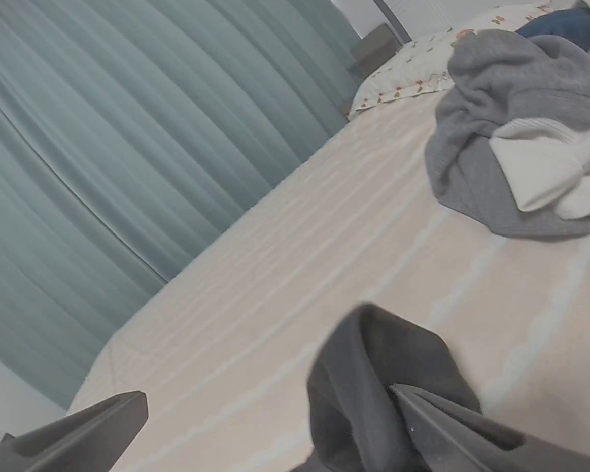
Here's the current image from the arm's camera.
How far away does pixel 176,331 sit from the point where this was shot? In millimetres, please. 534
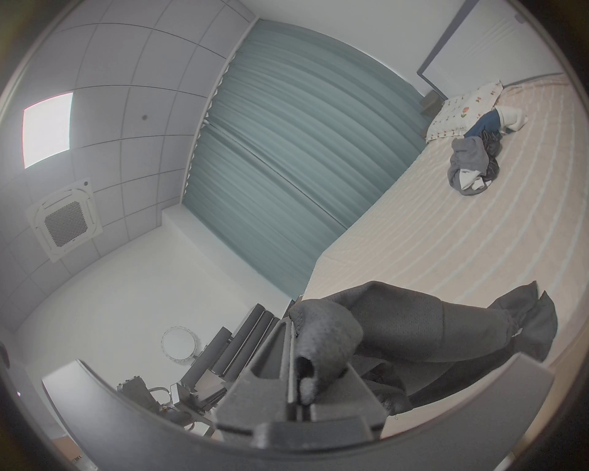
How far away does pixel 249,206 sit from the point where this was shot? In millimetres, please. 2244
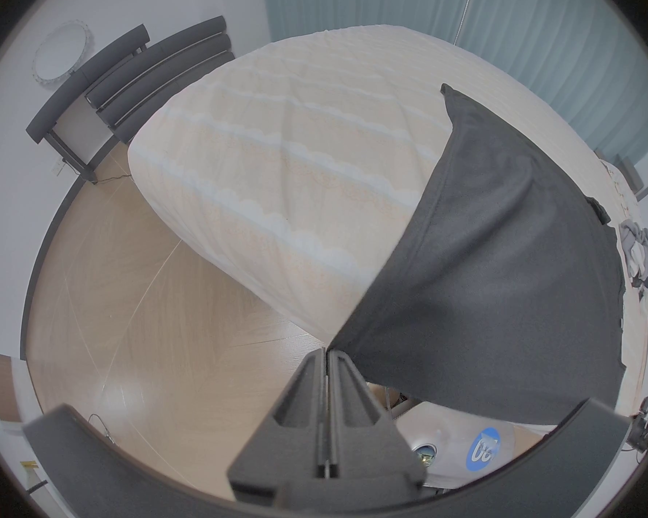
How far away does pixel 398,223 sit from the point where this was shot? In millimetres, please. 140
